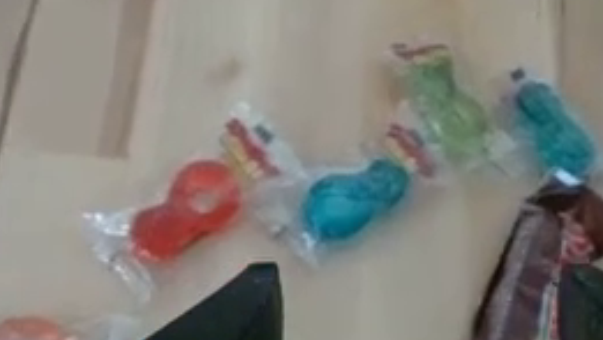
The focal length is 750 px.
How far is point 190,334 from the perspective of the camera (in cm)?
8.2

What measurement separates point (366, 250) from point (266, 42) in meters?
0.097

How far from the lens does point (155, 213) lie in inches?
10.67

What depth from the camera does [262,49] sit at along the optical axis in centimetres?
31.0

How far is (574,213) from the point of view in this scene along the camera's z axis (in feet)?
0.920

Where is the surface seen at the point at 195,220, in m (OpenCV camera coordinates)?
(-0.038, 0.018, 0.272)

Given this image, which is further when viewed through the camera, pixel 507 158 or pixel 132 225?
pixel 507 158

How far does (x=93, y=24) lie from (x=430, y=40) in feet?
0.463

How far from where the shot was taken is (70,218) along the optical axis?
0.268m

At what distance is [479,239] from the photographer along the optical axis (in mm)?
290

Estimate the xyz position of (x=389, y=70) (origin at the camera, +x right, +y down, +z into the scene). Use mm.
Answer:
(38, -42, 316)

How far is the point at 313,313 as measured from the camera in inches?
10.53

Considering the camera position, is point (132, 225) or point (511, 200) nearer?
point (132, 225)

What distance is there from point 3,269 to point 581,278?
0.211 metres

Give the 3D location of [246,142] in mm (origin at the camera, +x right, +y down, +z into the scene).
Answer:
(-21, -11, 291)

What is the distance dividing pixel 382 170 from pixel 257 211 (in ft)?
0.163

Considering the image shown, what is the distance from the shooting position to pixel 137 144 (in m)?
0.283

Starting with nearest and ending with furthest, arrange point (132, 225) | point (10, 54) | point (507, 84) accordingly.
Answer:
point (132, 225) < point (10, 54) < point (507, 84)

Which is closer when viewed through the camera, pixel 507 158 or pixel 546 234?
pixel 546 234

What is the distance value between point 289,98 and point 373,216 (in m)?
0.060

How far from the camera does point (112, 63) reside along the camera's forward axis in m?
0.296

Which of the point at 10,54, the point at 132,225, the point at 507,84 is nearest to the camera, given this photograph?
the point at 132,225

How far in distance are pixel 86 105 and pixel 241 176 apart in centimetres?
6.4
